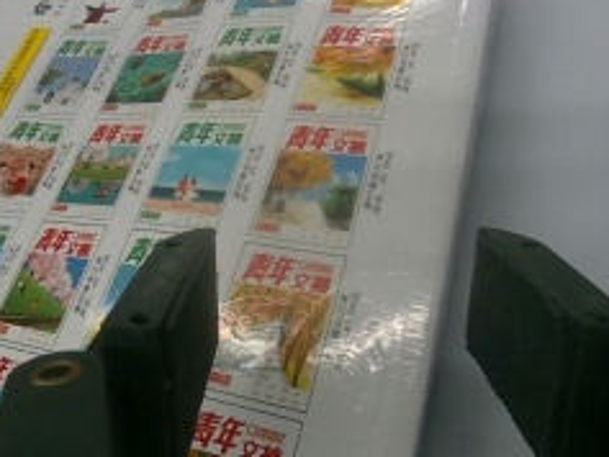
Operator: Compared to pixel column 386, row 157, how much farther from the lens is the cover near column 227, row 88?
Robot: 1.0 in
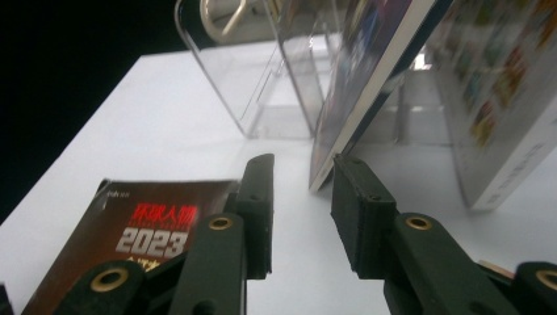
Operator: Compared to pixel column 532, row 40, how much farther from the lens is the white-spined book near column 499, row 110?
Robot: 0.9 in
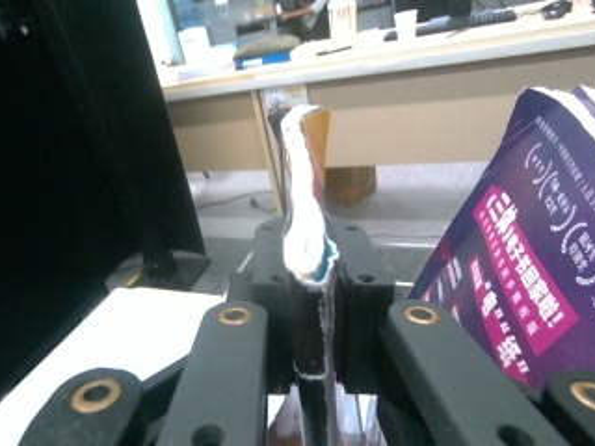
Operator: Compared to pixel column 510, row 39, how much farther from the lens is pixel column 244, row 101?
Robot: 14.4 in
